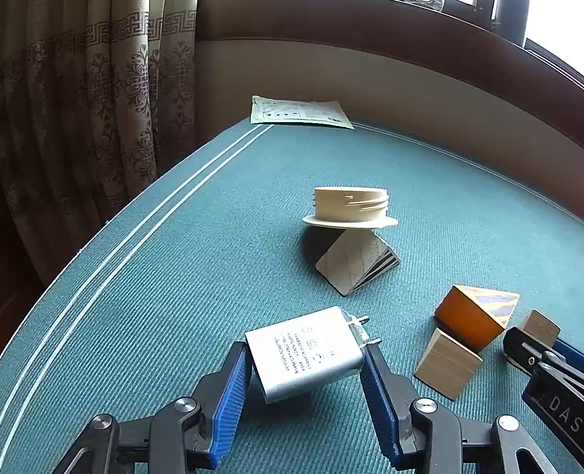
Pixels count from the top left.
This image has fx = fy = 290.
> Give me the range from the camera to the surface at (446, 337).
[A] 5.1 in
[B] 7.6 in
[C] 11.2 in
A
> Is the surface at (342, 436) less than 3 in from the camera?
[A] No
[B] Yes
A
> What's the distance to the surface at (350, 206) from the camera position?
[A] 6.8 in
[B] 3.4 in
A
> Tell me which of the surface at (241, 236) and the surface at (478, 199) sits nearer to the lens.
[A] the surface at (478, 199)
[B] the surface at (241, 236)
B
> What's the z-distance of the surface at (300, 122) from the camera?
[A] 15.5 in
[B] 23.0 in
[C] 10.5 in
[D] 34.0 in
A
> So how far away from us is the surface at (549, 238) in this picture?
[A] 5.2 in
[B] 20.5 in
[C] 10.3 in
C
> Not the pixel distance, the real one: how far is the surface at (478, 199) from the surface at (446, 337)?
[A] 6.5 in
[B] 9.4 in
B
